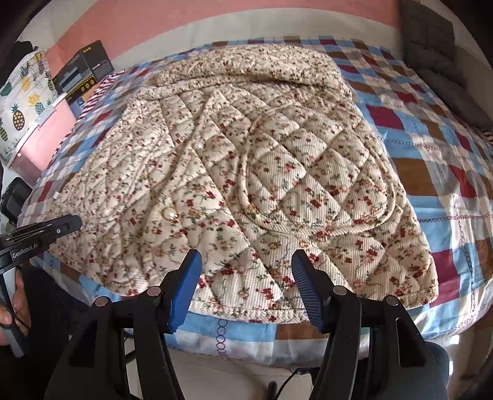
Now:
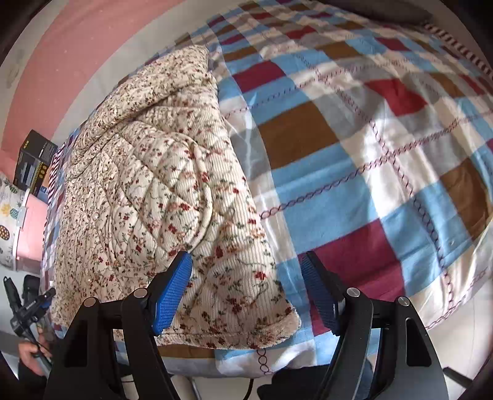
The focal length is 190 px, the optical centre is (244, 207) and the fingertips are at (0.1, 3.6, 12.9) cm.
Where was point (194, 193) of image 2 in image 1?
[383, 182]
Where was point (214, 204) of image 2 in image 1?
[396, 198]
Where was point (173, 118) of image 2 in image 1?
[328, 109]
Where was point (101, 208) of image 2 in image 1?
[214, 140]
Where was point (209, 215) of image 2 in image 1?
[394, 204]
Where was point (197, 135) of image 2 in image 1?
[365, 139]
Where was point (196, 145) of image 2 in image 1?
[369, 146]
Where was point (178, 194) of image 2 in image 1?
[369, 176]
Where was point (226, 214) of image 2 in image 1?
[404, 209]
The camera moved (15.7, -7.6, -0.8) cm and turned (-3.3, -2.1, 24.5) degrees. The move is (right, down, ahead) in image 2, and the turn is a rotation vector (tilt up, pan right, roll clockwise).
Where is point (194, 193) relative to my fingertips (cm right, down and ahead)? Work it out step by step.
Match in image 1: (383, 182)
Lens distortion: too large to triangulate
Depth by eye ≈ 14.8 cm
Right of the camera = (x − centre x) × depth ÷ focal length = (194 − 244) × 14.8 ÷ 190 = -3.9 cm
Down from the camera = (y − centre y) × depth ÷ focal length = (193 − 207) × 14.8 ÷ 190 = -1.1 cm
Offset = (right, down, depth) − fingertips = (-3.9, -1.1, 14.8) − (0.1, 3.6, 12.9) = (-4.0, -4.7, 1.9) cm
Is that point where the fingertips would close? no
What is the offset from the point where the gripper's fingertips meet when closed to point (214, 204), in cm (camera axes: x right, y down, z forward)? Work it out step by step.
Match in image 1: (396, 198)
Lens distortion: too large to triangulate
Depth by eye ≈ 14.2 cm
Right of the camera = (x − centre x) × depth ÷ focal length = (214 − 244) × 14.2 ÷ 190 = -2.2 cm
Down from the camera = (y − centre y) × depth ÷ focal length = (204 − 207) × 14.2 ÷ 190 = -0.2 cm
Offset = (right, down, depth) − fingertips = (-2.2, -0.2, 14.2) − (0.1, 3.6, 12.9) = (-2.3, -3.8, 1.3) cm
Is that point where the fingertips would close? no
